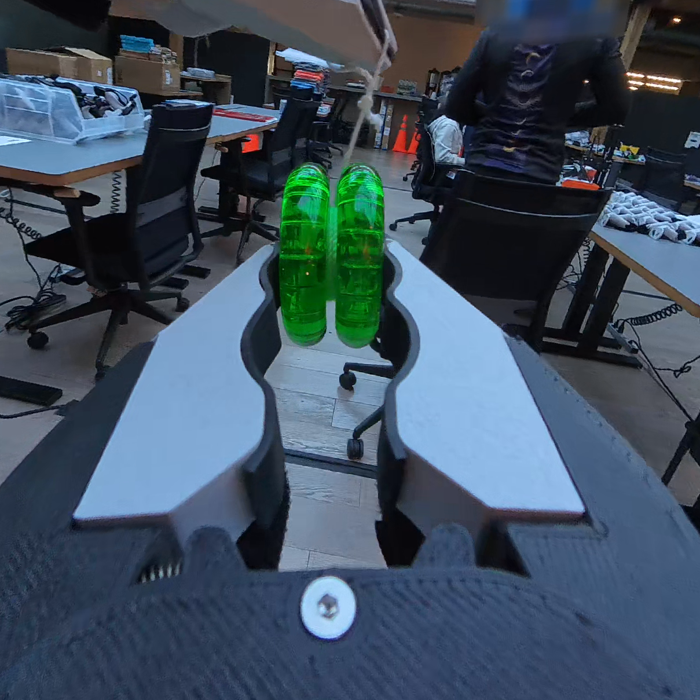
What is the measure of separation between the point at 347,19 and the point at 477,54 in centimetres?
173.7

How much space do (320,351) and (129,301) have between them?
2.782ft

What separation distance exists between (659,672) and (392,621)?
0.027 meters

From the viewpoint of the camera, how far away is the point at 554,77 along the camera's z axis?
143.1cm

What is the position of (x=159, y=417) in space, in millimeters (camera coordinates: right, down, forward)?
(-32, 11, 79)

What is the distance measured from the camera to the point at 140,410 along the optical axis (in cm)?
8.0

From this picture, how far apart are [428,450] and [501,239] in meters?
1.232

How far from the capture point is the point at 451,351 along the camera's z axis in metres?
0.092

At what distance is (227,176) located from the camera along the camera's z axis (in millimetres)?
2664

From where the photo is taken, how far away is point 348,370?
192.7 centimetres

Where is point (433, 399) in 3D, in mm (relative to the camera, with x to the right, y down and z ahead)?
(14, 8, 83)

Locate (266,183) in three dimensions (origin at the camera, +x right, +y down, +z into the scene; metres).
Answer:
(-0.500, -0.994, 2.629)

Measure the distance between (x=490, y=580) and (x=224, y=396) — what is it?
4.8 cm

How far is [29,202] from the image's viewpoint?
329.3 cm

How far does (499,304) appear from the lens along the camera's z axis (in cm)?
142.4

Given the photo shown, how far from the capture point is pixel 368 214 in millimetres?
117

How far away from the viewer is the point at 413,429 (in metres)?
0.078
